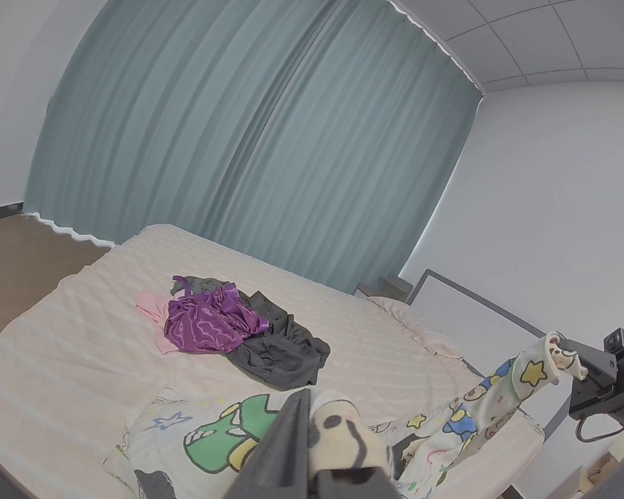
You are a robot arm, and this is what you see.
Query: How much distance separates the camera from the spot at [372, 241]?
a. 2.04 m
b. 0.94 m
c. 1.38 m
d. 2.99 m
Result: a
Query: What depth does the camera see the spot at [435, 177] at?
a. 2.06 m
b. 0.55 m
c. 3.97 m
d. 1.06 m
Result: a
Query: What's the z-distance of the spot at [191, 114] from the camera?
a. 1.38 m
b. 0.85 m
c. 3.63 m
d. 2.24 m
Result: a
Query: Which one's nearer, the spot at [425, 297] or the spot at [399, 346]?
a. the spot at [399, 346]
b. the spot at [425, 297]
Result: a
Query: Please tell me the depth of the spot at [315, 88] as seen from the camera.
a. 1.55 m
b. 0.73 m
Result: a
